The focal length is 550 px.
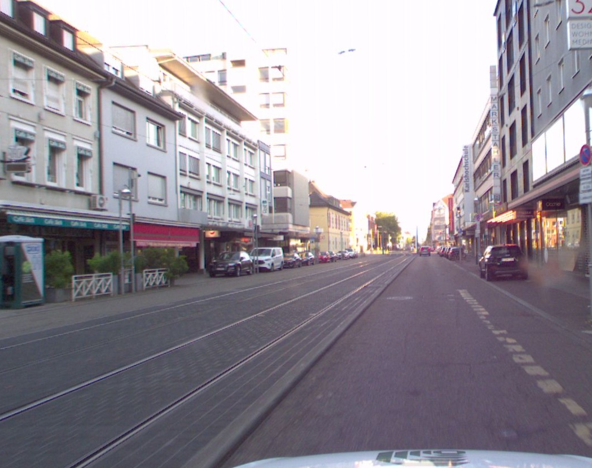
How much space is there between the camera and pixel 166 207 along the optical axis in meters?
37.3

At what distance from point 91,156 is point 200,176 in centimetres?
1400

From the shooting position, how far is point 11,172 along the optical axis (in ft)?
79.1

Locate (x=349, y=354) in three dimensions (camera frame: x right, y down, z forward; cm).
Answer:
(82, 171, 783)

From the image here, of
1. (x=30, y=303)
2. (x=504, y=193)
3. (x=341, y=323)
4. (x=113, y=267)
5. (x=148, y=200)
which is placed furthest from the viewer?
(x=504, y=193)

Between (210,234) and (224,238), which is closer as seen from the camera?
(210,234)

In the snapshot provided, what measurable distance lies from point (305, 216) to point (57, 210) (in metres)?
53.1

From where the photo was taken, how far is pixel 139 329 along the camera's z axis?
11.5m

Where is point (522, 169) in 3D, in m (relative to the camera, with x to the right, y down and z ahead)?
(14.61, -4.14, 32.92)

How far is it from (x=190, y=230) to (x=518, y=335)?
98.9ft

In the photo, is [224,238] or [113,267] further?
[224,238]

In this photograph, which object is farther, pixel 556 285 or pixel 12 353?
pixel 556 285

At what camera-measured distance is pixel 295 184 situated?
71.2m

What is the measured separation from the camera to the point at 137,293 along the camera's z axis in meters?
25.4

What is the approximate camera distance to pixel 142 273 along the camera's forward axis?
26369 millimetres

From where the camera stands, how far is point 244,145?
52.5 metres

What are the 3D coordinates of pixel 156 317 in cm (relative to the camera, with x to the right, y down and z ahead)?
(-293, 186, 1318)

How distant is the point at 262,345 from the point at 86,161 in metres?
23.5

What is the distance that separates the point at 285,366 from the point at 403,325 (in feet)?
13.9

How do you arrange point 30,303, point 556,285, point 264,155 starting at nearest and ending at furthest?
1. point 556,285
2. point 30,303
3. point 264,155

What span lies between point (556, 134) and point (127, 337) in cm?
2149

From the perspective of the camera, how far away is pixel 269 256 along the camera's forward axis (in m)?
44.6

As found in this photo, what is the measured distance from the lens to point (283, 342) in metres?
8.73
